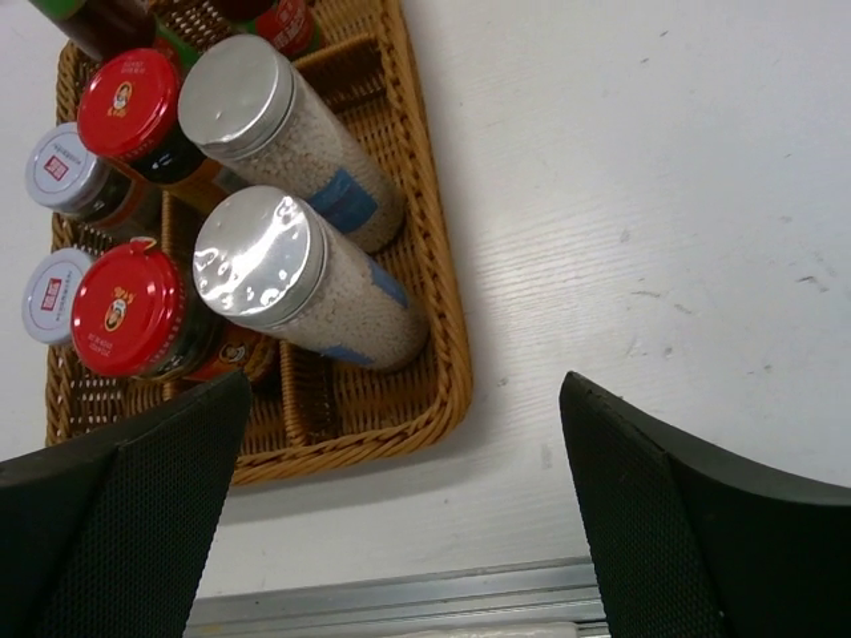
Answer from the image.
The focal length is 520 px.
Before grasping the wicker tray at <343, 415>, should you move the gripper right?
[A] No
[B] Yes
A
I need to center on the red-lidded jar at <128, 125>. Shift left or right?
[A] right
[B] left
B
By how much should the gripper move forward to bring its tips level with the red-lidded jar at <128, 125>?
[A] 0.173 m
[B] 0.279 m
A
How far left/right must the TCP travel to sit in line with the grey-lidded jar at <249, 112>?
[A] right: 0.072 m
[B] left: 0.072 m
B
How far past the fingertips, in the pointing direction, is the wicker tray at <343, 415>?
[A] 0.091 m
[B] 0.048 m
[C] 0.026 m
A
